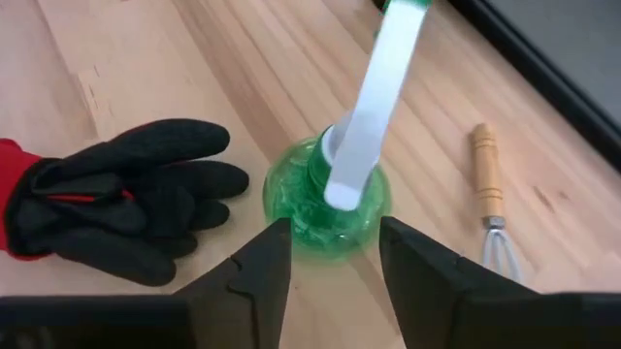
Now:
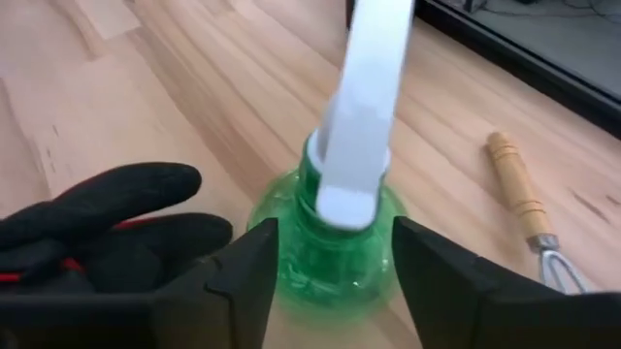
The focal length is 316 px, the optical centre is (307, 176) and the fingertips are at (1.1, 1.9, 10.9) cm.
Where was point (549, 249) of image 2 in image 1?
[496, 228]
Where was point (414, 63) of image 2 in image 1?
[427, 45]
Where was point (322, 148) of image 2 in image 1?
[334, 148]
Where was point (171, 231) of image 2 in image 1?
[201, 175]
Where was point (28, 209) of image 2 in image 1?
[92, 147]
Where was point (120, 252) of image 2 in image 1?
[163, 188]
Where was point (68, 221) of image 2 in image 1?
[124, 160]
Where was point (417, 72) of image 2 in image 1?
[428, 54]
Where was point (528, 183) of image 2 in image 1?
[495, 173]
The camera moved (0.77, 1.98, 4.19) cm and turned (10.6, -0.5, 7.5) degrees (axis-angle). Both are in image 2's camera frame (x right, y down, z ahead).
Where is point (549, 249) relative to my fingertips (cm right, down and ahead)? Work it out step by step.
Match in image 1: (496, 228)
Lens distortion: small
With the camera's turn undone = (496, 228) rotated by (-10.6, 0.5, -7.5) degrees = (517, 264)
Parallax in x = 517 - 549 = -32 px
Pixels from centre = 517 - 307 = 210 px
Depth = (focal length · move right - pixels from centre · move ahead) / parallax = (316 · 0.77 - 210 · 4.19) / (-32) = (243.32 - 879.9) / (-32) = -636.58 / (-32) = 19.9 cm
Right of the camera ≈ 15.5 cm
Down from the camera ≈ 4.6 cm
Offset = (right, down, depth) - fingertips = (15.5, 4.6, 19.9) - (1.1, 1.9, 10.9) = (14.4, 2.7, 9.0) cm
Between the fingers? no
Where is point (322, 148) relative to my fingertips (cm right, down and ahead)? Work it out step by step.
Match in image 1: (334, 148)
Lens distortion: small
With the camera's turn undone = (334, 148) rotated by (-10.6, 0.5, -7.5) degrees = (337, 203)
Parallax in y = 203 - 148 = 55 px
Pixels from centre = 203 - 176 = 27 px
Depth = (focal length · move down - pixels from centre · move ahead) / parallax = (316 · 1.98 - 27 · 4.19) / 55 = (625.68 - 113.13) / 55 = 512.55 / 55 = 9.3 cm
Right of the camera = (x - centre x) · depth / focal length = (322 - 307) · 9.3 / 316 = 0.4 cm
Down from the camera = (y - centre y) · depth / focal length = (148 - 176) · 9.3 / 316 = -0.8 cm
Offset = (right, down, depth) - fingertips = (0.4, -0.8, 9.3) - (1.1, 1.9, 10.9) = (-0.7, -2.7, -1.6) cm
Between the fingers? no
